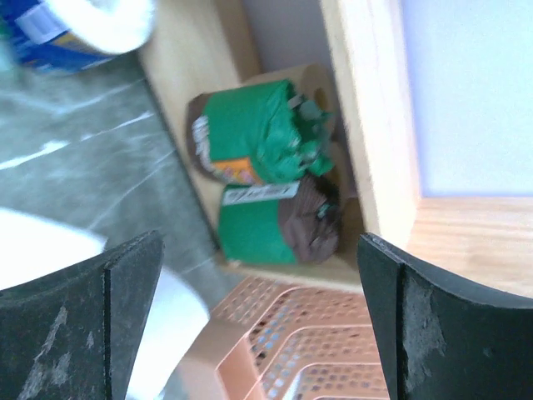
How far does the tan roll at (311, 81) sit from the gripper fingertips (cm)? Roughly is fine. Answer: 32 centimeters
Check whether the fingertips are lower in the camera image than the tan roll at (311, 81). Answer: yes
